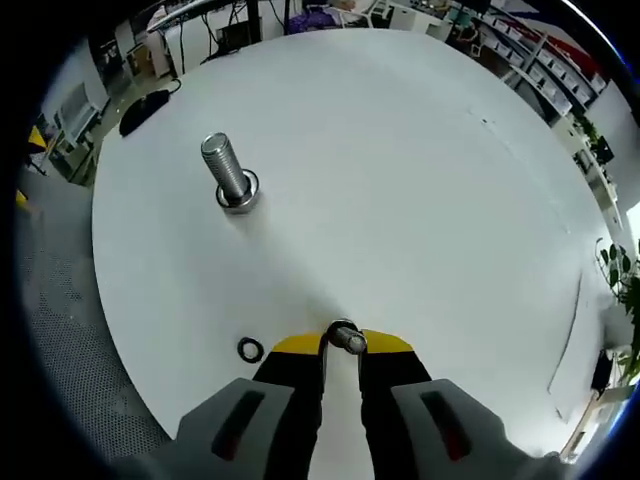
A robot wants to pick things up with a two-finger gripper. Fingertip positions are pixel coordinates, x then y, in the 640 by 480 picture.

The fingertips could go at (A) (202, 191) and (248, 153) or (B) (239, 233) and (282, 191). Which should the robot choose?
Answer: A

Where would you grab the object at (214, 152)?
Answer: [[202, 190], [254, 159]]

